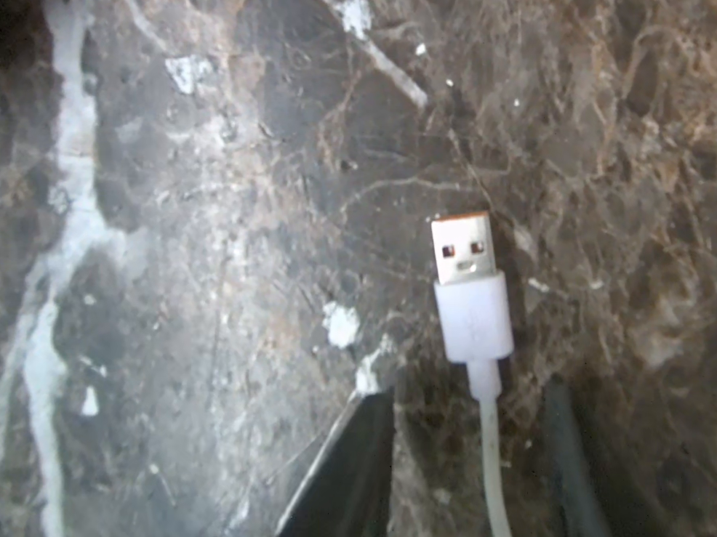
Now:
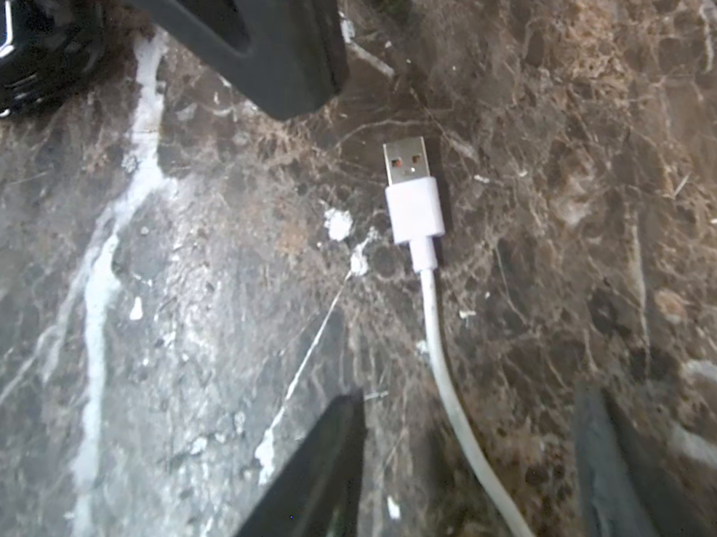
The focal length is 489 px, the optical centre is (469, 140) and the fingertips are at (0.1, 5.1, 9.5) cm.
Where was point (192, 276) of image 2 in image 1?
[154, 369]
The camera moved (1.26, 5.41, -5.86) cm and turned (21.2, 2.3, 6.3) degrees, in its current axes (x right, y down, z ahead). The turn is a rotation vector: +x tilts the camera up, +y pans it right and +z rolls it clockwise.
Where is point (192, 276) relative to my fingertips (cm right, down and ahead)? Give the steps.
Match in image 1: (154, 369)
Lens distortion: small
Corrected for the turn = (154, 369) rotated by (-21.2, -2.3, -6.3) degrees = (61, 720)
Parallax in y = 720 - 276 = 444 px
Pixels from centre = 720 - 140 = 580 px
Depth = (focal length * move down - pixels from centre * move ahead) / parallax = (489 * 5.41 - 580 * (-5.86)) / 444 = (2645.49 - (-3398.8)) / 444 = 6044.29 / 444 = 13.6 cm
Right of the camera ≈ -7.7 cm
Down from the camera ≈ 3.5 cm
Offset = (right, down, depth) - fingertips = (-7.7, 3.5, 13.6) - (0.1, 5.1, 9.5) = (-7.8, -1.6, 4.1) cm
Would the fingertips close on that exact spot? no
